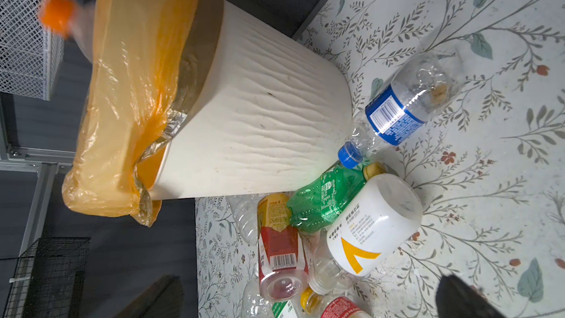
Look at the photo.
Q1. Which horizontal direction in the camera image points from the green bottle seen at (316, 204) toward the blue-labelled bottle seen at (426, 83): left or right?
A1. Right

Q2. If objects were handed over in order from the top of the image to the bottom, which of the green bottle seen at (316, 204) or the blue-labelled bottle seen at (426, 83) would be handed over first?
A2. The blue-labelled bottle

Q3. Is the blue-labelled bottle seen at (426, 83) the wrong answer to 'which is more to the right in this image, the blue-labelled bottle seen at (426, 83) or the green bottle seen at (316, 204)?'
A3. No

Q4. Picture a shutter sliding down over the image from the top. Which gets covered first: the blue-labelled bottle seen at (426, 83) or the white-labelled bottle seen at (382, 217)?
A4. The blue-labelled bottle

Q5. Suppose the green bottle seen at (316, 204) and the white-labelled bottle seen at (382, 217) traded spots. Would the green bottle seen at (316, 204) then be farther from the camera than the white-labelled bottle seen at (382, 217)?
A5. No

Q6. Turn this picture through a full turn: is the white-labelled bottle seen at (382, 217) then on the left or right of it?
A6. Right

